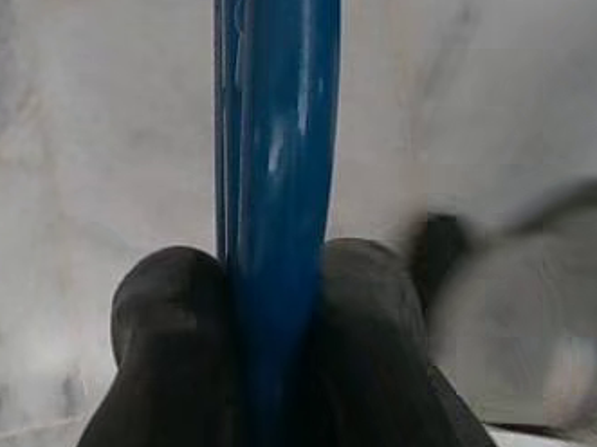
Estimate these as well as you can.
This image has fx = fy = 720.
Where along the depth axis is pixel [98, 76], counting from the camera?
about 61.3 cm
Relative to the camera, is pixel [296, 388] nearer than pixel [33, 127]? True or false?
true
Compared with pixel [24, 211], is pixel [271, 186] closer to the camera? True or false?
true
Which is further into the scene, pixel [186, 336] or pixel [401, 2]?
pixel [401, 2]
